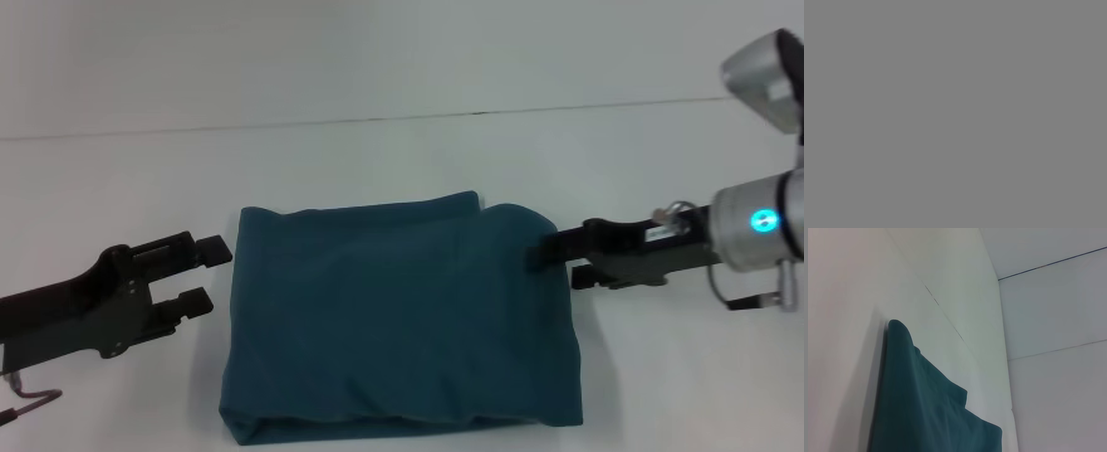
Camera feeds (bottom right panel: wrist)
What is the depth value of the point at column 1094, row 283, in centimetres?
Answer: ~103.1 cm.
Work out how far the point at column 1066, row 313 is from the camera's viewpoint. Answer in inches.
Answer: ~40.2 in.
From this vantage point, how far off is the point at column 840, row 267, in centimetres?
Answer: ~25.5 cm.
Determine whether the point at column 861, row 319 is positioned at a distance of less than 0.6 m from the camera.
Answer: Yes.
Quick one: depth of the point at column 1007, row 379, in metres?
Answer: ~0.939 m.
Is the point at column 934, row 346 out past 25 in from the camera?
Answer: No.
